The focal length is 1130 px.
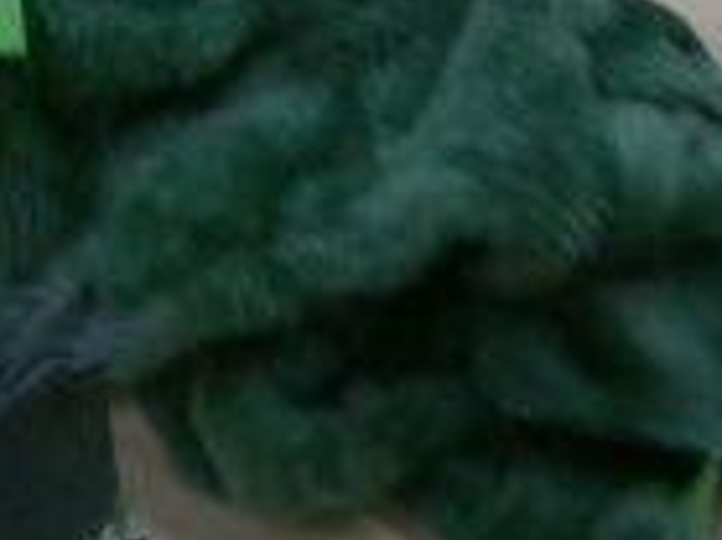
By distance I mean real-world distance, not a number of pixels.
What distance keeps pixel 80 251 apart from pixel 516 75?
0.270 feet

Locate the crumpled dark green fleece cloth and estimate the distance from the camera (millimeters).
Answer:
[376,241], 182 millimeters

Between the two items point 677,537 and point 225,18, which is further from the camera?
point 225,18

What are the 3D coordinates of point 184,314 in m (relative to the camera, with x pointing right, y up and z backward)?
(-0.029, -0.007, -0.190)

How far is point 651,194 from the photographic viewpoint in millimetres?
179

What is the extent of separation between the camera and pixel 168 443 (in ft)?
0.67

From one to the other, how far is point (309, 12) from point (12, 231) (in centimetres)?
6.5

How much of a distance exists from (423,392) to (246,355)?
0.100ft

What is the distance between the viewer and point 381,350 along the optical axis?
195mm

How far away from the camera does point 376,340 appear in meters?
0.20

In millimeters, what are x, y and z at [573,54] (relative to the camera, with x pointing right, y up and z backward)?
(35, 36, -184)

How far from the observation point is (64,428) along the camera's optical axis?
86 mm

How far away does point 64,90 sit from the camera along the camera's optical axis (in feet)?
0.65

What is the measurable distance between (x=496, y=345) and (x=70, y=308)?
10.9cm

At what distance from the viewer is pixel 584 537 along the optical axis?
6.98 inches

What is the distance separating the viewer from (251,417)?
0.19 meters
